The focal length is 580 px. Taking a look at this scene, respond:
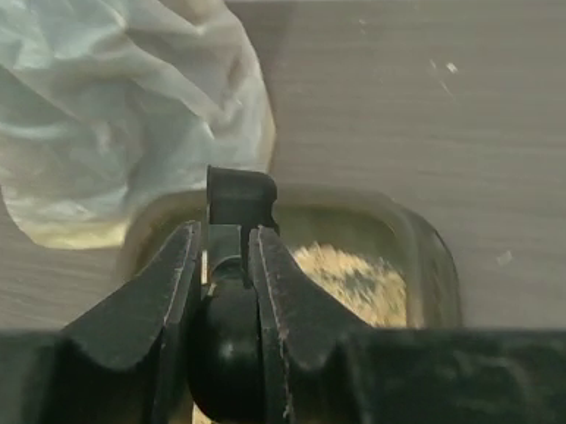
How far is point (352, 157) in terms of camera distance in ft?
1.80

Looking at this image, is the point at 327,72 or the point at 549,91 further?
the point at 327,72

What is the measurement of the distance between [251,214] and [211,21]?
338 mm

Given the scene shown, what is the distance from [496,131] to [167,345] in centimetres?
50.5

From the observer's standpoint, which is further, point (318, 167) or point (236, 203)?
point (318, 167)

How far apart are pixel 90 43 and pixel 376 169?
0.927 ft

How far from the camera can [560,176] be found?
0.49 m

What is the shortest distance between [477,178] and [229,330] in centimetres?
44.5

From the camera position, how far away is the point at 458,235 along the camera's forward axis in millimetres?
487

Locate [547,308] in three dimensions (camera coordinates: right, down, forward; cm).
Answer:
(19.2, 7.0, 44.3)

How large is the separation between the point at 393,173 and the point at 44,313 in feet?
1.15

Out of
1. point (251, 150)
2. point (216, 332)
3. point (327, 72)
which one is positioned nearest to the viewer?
point (216, 332)

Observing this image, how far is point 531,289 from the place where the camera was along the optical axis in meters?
0.45

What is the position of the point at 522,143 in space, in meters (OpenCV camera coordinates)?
(0.208, -0.061, 0.517)

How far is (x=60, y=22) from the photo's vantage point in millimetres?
356

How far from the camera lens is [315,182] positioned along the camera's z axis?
0.54 m

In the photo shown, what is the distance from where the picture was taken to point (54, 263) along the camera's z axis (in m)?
0.56

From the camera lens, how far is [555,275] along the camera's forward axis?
45.4cm

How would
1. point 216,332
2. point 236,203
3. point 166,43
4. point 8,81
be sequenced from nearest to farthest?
1. point 216,332
2. point 236,203
3. point 8,81
4. point 166,43

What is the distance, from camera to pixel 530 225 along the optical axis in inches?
18.80

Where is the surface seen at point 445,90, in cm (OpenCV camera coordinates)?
(15.6, -11.9, 56.5)

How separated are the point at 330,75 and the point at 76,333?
1.836 ft

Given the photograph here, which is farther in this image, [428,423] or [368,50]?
[368,50]
